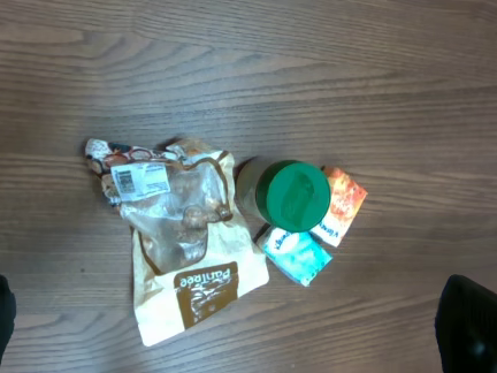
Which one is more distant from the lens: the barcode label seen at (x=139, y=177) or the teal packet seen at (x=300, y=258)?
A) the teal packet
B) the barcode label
A
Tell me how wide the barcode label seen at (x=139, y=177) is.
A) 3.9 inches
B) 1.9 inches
B
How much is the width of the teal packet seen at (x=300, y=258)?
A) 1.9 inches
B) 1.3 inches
A
